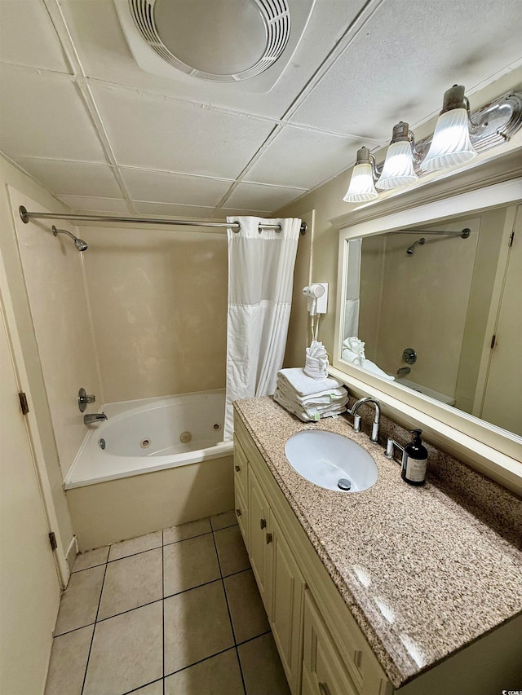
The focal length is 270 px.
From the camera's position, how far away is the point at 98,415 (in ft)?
6.39

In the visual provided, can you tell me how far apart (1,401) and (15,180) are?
0.99 metres

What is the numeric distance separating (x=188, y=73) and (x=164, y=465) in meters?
1.73

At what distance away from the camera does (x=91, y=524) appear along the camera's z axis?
5.12 ft

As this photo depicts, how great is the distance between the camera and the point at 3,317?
1.04m

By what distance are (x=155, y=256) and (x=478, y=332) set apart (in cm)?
219

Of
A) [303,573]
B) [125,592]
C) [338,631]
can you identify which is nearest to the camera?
[338,631]

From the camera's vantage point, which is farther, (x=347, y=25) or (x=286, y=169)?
(x=286, y=169)

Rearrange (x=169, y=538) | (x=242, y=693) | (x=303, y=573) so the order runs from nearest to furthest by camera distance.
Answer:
(x=303, y=573), (x=242, y=693), (x=169, y=538)

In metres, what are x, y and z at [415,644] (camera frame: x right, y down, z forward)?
(0.28, 0.54, 0.49)

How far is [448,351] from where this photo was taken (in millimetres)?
1013

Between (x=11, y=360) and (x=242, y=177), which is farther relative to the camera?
(x=242, y=177)

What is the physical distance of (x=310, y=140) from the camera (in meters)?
1.03

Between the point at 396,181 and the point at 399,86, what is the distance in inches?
9.5

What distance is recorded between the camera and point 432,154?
78 cm

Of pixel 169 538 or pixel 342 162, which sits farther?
pixel 169 538

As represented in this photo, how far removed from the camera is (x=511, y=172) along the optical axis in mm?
717

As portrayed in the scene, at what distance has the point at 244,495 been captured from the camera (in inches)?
55.7

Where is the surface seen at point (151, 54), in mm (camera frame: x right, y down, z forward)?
(-253, -676, 623)

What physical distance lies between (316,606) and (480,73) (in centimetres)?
150

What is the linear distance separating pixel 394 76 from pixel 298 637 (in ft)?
5.43

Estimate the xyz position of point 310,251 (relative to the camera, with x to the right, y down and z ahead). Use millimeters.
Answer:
(308, -600, 1683)

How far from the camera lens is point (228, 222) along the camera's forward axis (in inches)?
63.9
